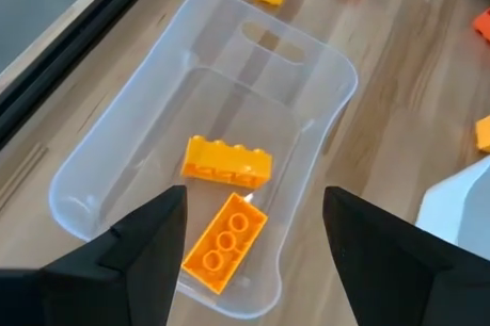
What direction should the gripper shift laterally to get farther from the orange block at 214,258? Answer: Right
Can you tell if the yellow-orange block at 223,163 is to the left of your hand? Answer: Yes
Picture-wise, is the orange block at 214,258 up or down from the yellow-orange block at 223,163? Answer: Down
